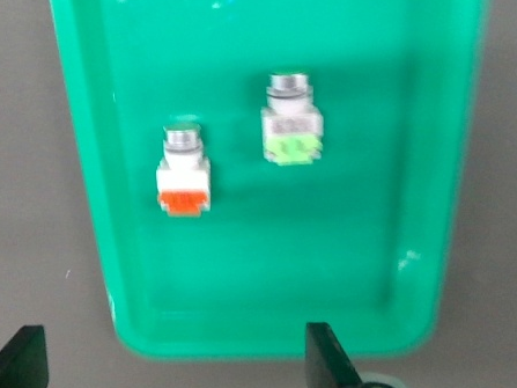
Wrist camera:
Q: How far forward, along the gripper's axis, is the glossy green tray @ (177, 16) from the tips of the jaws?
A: 15.4cm
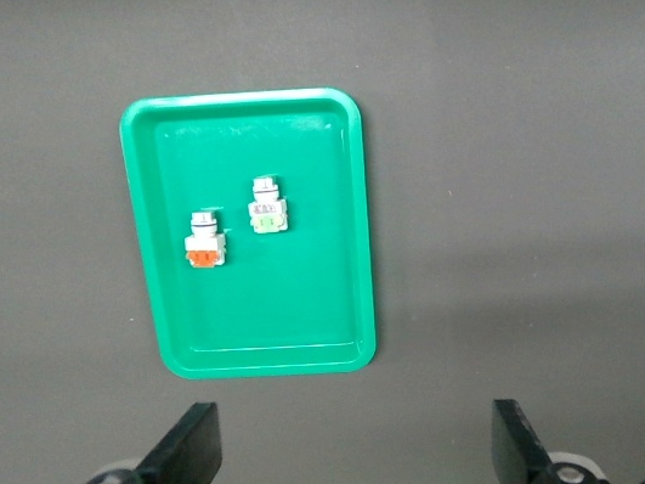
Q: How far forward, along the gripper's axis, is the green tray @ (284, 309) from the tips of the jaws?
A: 42.1cm
